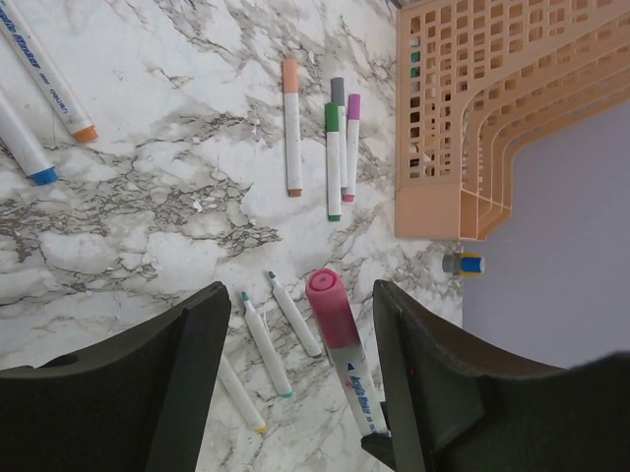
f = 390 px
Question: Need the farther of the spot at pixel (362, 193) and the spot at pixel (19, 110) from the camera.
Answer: the spot at pixel (362, 193)

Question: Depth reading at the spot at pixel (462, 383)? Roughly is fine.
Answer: 62 mm

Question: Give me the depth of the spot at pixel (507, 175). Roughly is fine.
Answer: 717 mm

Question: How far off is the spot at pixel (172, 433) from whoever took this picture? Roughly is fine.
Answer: 91 mm

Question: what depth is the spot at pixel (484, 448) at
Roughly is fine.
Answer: 61 mm

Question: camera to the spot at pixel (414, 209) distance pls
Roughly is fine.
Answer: 516 mm

